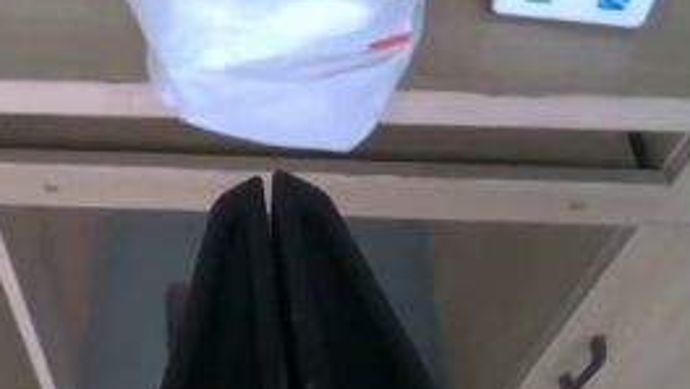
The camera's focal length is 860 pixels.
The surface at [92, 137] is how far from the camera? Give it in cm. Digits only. 61.9
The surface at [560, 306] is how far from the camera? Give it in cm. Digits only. 85.8
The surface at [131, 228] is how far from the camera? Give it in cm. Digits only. 131.7
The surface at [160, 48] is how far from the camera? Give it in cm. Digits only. 48.3
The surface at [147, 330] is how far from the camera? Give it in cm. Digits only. 121.1
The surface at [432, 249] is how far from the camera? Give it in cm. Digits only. 132.9
